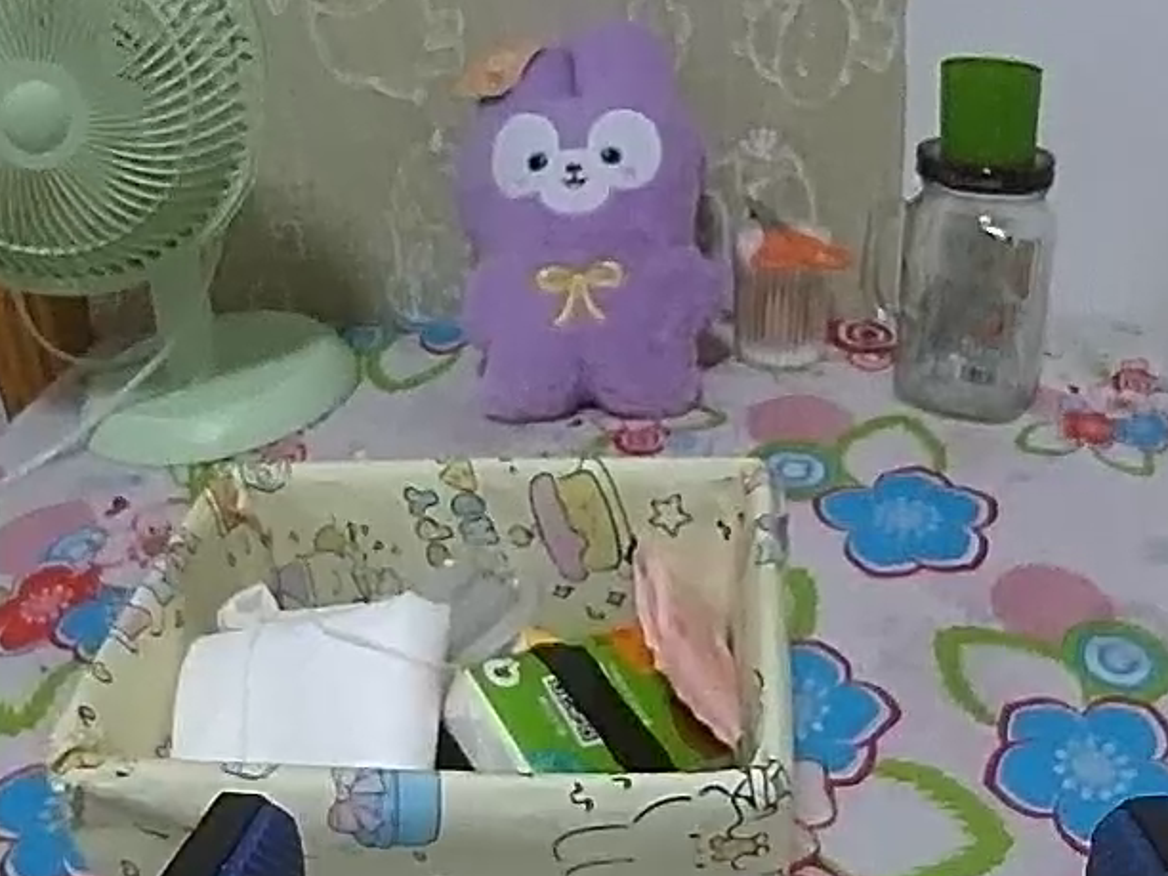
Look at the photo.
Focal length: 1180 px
- In this image, is the purple plush rabbit narrower than 30 cm?
- Yep.
